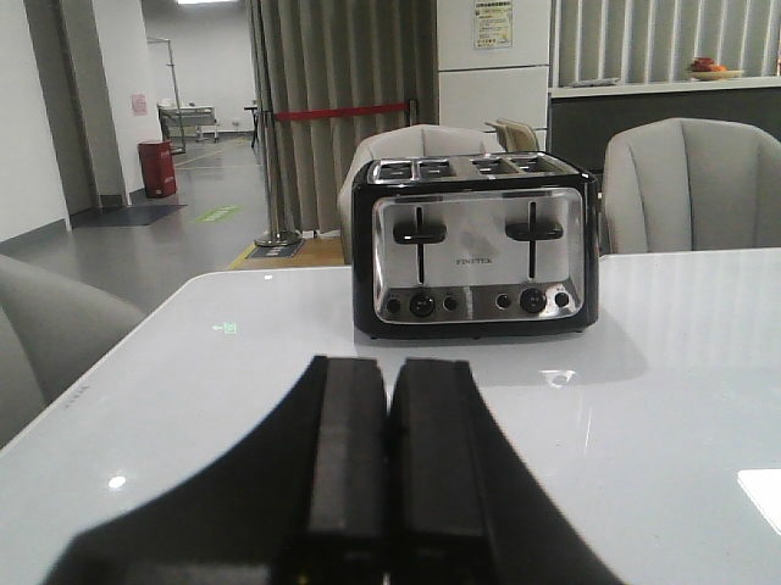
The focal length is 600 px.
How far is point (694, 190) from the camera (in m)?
1.402
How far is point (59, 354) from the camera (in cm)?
67.7
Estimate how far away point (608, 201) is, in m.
1.318
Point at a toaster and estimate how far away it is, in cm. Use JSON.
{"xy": [476, 244], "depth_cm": 61.7}
